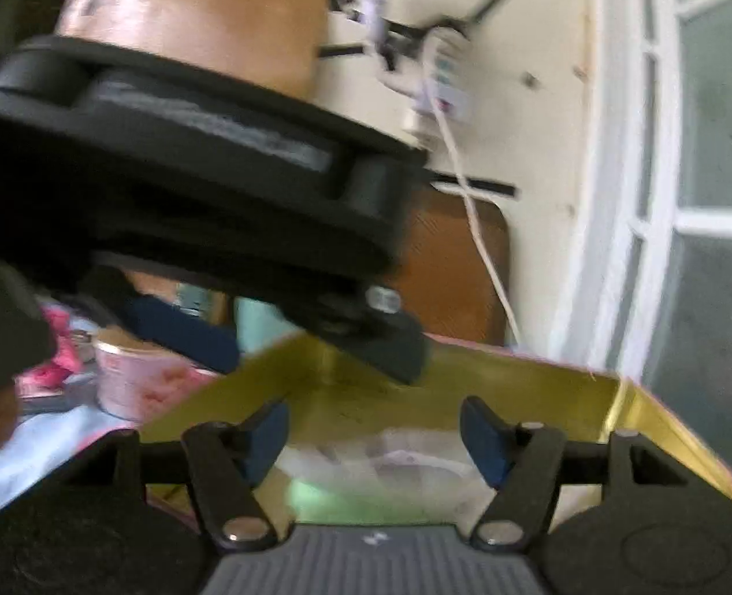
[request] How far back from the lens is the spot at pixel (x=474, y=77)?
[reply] approx. 53.5 centimetres
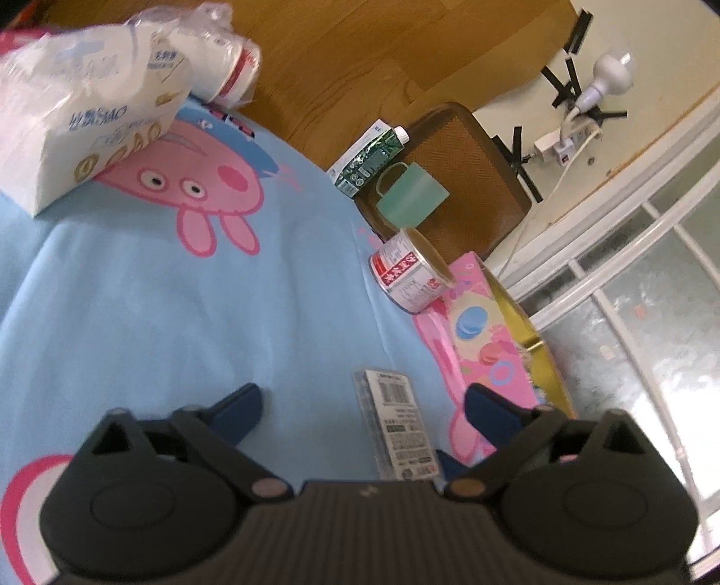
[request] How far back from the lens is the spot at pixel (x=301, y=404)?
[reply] approx. 16.5 centimetres
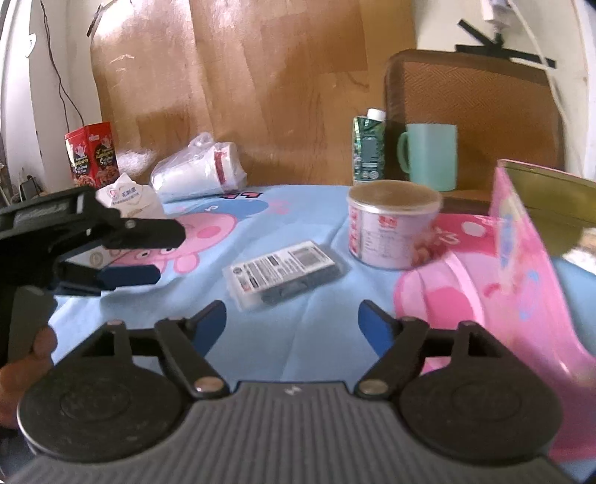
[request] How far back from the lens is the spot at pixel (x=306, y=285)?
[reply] approx. 20.7 centimetres
